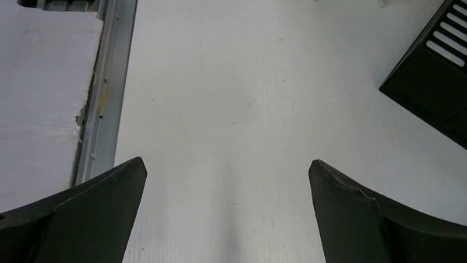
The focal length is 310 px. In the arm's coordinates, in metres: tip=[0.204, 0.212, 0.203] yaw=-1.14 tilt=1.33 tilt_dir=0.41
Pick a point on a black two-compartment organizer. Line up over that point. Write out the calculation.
Black two-compartment organizer: pixel (438, 80)
Spot straight below the gripper: (217, 225)
Error right in the picture ≈ 0.235 m
Error up in the picture ≈ 0.147 m
Picture right, in the arm's axes = (cos(yaw), sin(yaw)) = (cos(-1.14), sin(-1.14)) = (0.418, -0.909)
Picture up, in the arm's axes = (-sin(yaw), cos(yaw)) = (0.909, 0.418)
Move = error right × picture right + error up × picture up = 0.235 × (0.418, -0.909) + 0.147 × (0.909, 0.418) = (0.232, -0.152) m
Goal = tip + move = (0.204, 0.212) + (0.232, -0.152) = (0.436, 0.060) m
Distance to move = √(0.232² + (-0.152)²) = 0.277 m
Lined up before moving (within 0.02 m)? 0.277 ≥ 0.02, so no
